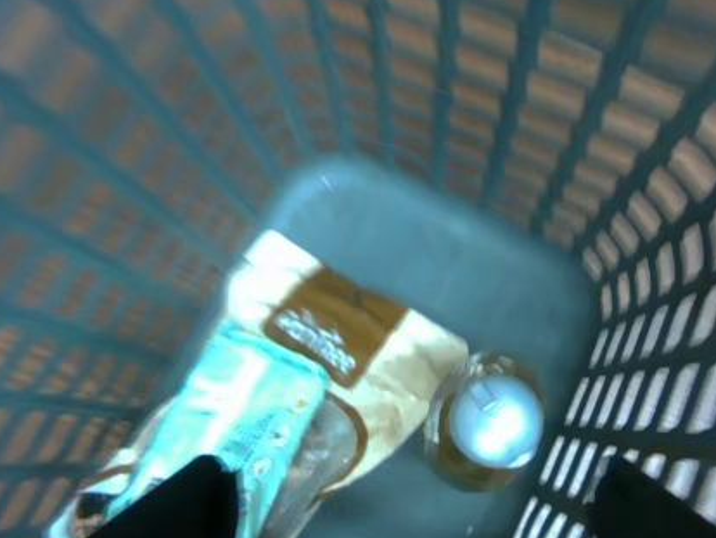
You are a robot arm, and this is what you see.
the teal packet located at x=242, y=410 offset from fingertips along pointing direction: 6.9 in.
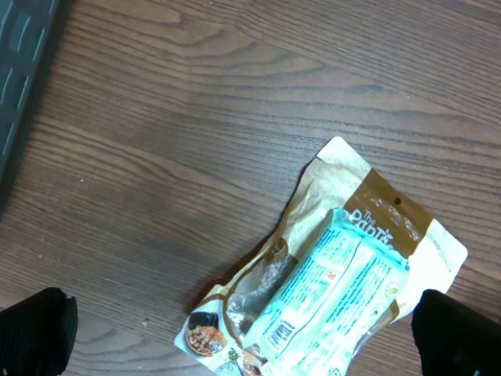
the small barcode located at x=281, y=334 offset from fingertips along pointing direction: 4.3 in.
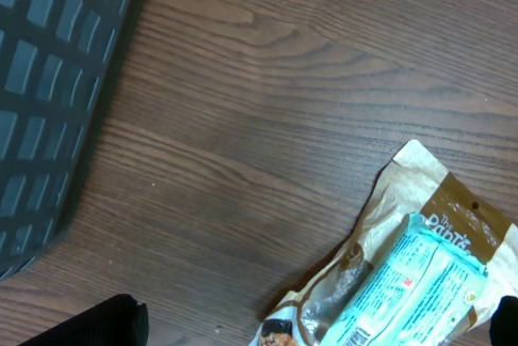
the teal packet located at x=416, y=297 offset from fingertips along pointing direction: 4.8 in.
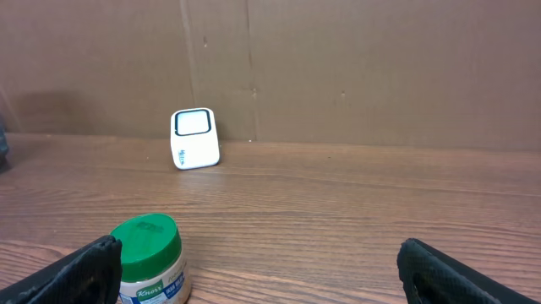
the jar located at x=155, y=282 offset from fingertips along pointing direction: 3.9 in.
